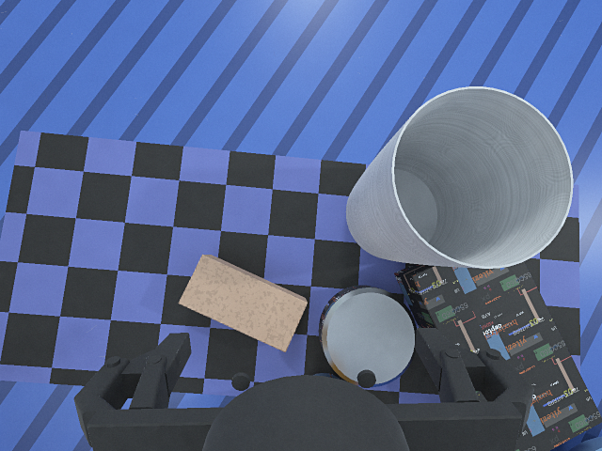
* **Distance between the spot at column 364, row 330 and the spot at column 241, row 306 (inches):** 4.3
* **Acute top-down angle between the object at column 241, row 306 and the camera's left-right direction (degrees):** 25
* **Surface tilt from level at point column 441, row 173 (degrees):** 87
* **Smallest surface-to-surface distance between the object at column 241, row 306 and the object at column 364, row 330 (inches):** 0.8
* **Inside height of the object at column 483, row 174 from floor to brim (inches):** 5.8
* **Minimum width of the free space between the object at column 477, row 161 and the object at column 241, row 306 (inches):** 2.8
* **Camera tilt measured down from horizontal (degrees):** 83
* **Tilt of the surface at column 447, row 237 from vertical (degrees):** 3
